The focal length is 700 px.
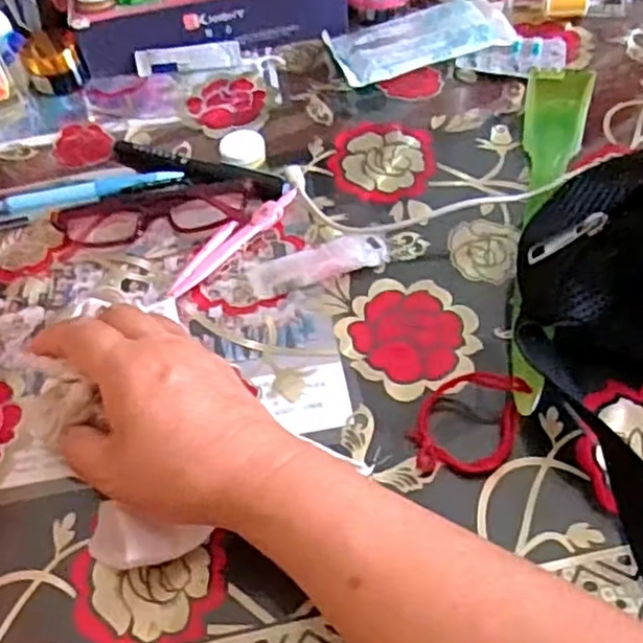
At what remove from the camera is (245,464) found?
0.277 meters

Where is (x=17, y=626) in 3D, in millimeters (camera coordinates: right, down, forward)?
(-136, 137, 313)

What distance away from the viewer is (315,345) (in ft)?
1.294

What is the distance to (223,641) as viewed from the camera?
0.304 meters

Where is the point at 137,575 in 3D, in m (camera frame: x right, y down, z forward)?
(-0.085, 0.117, 0.323)

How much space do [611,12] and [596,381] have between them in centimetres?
34.6

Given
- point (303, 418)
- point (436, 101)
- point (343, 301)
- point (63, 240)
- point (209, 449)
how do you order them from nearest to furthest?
1. point (209, 449)
2. point (303, 418)
3. point (343, 301)
4. point (63, 240)
5. point (436, 101)

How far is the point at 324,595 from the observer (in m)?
0.261

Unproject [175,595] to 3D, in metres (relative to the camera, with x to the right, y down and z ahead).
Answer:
(-0.066, 0.124, 0.317)

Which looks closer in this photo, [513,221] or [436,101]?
[513,221]

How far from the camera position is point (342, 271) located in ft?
1.379

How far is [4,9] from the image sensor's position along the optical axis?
53.9 centimetres

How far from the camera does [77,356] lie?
1.019 feet

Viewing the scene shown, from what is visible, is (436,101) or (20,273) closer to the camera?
(20,273)

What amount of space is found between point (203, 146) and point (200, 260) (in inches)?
4.35

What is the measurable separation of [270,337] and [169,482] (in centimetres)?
13.4

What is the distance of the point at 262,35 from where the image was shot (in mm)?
567

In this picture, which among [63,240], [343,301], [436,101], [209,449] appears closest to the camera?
[209,449]

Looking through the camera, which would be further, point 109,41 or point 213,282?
point 109,41

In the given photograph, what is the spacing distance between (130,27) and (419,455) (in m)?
0.409

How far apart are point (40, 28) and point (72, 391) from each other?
368 millimetres

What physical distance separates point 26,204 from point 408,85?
28.6cm

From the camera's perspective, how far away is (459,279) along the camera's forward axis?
419mm
